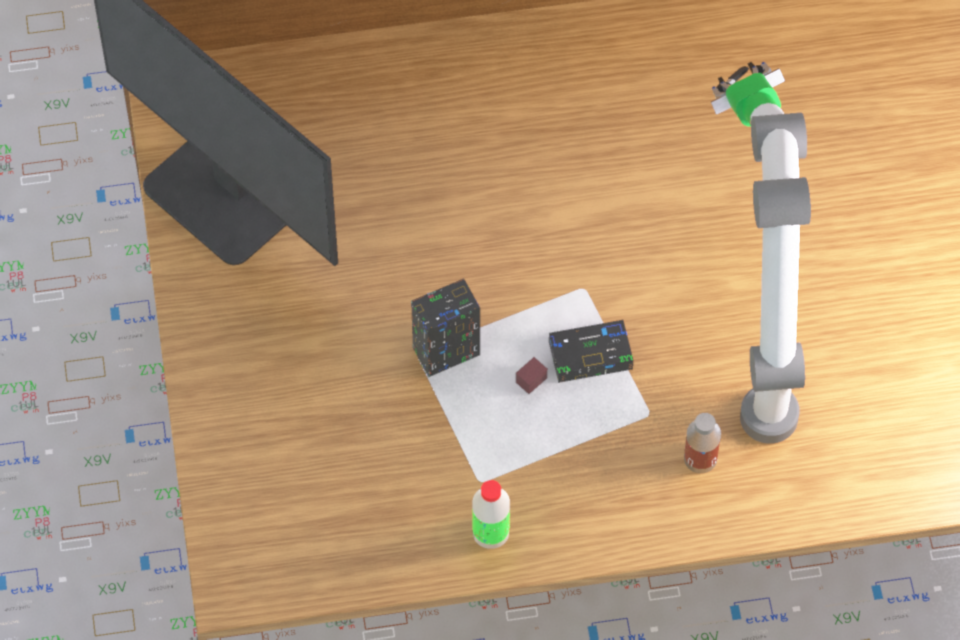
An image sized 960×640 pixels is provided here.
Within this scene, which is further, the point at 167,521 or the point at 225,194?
the point at 167,521

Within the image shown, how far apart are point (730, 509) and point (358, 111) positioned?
0.899 metres

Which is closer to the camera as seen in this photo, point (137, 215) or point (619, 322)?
point (619, 322)

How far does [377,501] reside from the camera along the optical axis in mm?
5202

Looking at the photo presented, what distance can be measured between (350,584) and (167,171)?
0.764 m

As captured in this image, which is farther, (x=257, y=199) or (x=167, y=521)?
(x=167, y=521)

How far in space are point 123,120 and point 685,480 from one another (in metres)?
1.633

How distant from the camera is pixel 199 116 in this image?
5.281 m

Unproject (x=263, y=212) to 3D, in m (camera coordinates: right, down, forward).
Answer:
(-0.338, -0.168, 5.427)

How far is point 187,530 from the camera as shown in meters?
5.180

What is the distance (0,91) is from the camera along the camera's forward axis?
6.420 m

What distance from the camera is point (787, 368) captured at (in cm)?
508.7

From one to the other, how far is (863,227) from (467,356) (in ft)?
2.167

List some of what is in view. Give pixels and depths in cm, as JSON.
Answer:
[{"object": "monitor", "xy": [226, 146], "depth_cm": 528.3}, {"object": "block", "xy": [531, 375], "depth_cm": 526.5}]

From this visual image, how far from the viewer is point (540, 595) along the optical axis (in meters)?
5.939

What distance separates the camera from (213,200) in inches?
214.08

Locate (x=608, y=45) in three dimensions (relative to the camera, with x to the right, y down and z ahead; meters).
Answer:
(0.206, -0.441, 5.586)

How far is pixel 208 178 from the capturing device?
5457 millimetres
